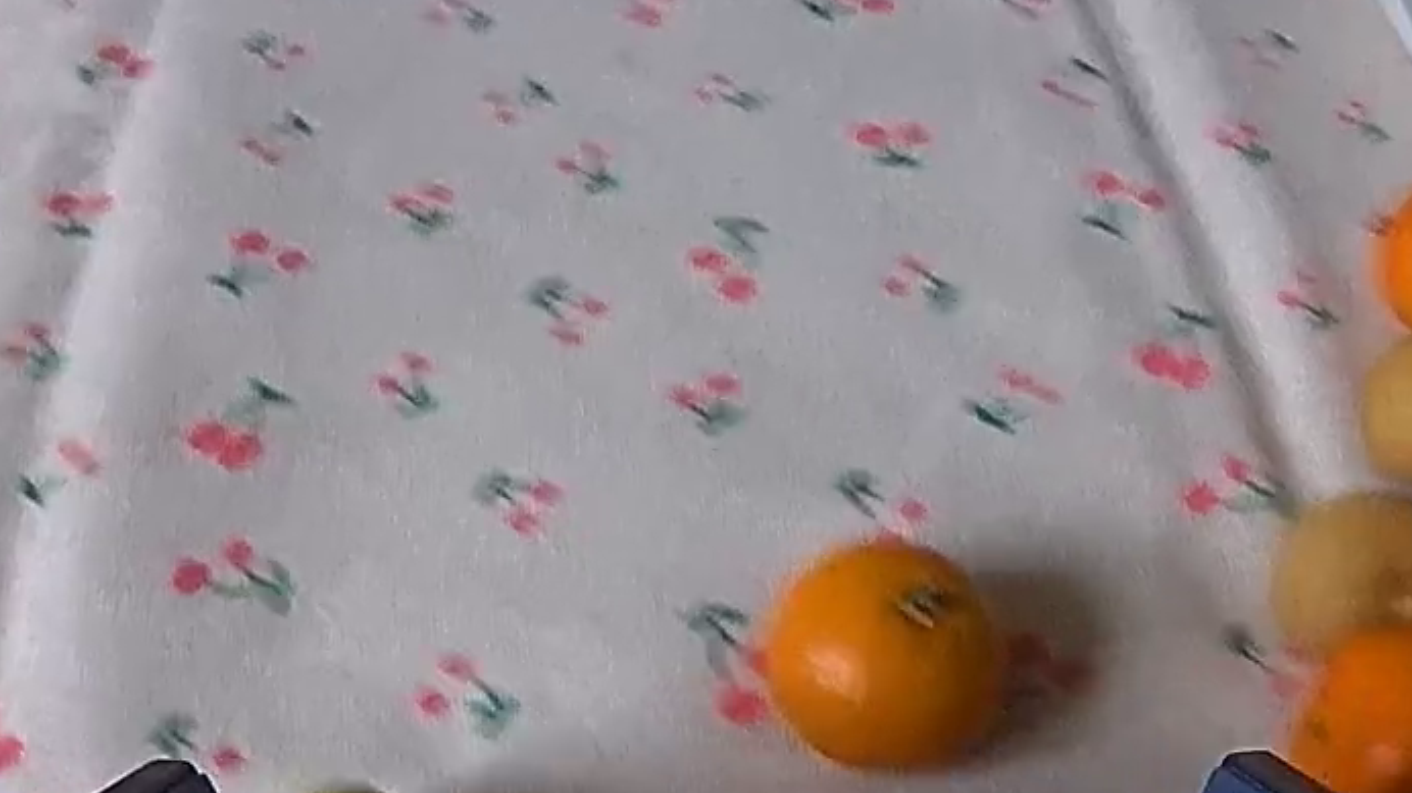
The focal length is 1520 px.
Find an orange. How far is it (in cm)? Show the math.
Pixel: (888, 657)
Edges: (764, 653), (1002, 653)
Size in pixels = 1002 − 764 = 238 px
True size ≈ 3.0 cm
Depth = focal length × true size / size in pixels = 1520 × 3.0 / 238 = 19.2 cm
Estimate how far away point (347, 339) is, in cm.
24.8
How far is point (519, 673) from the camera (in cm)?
20.9
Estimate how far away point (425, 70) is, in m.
0.292
